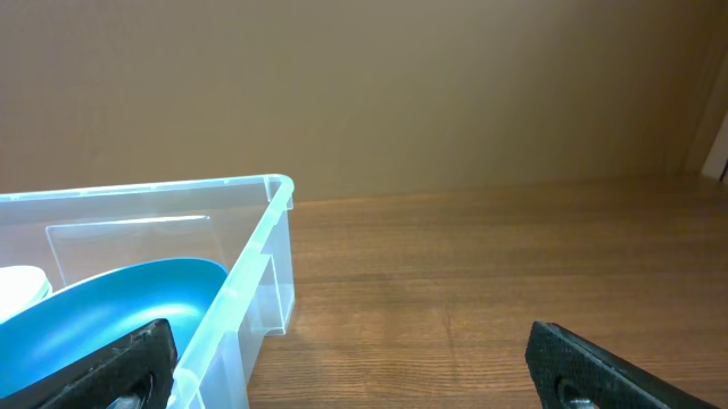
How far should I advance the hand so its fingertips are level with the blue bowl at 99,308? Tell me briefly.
Around 0.193 metres to go.
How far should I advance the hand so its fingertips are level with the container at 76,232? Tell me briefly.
Around 0.282 metres to go.
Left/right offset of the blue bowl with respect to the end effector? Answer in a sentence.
I'd say 0.242 metres left.
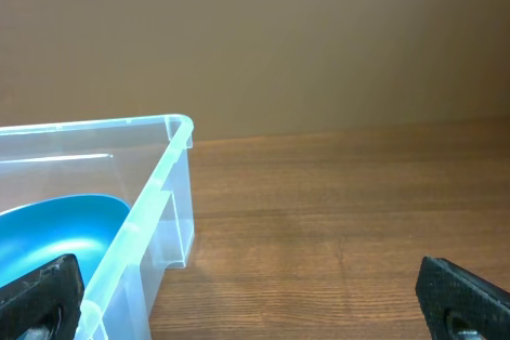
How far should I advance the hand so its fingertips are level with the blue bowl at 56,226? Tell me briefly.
Around 0.213 metres to go.
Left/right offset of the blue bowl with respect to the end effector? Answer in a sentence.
I'd say 0.206 metres left.
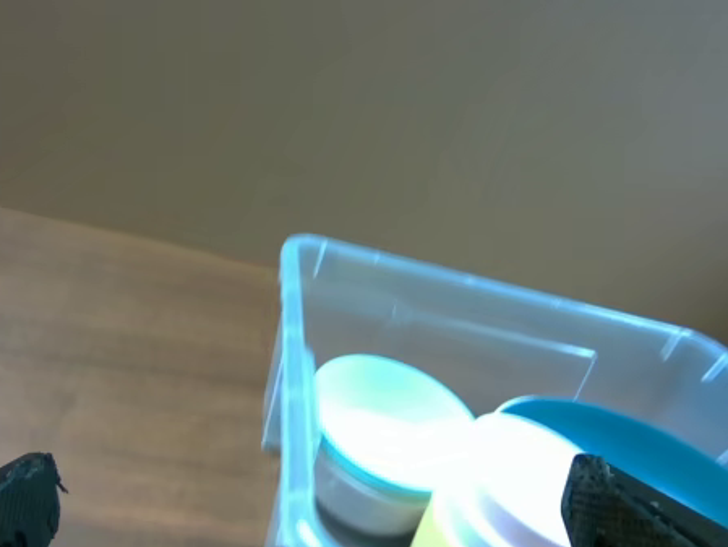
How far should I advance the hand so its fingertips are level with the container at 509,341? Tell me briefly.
Around 0.306 metres to go.
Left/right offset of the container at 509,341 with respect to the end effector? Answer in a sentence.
I'd say 0.163 metres right.
